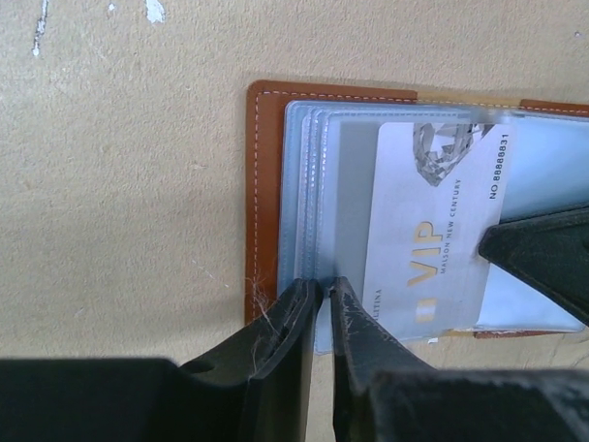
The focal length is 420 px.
Q1. If you stood where the camera is, facing the same way, which way, right or left, would you turn your head to look straight at the white credit card near column 441, row 168?
A1. Right

Q2. To tow the white credit card near column 441, row 168 toward the nearer side edge of the picture, do you pull it right?
A2. Yes

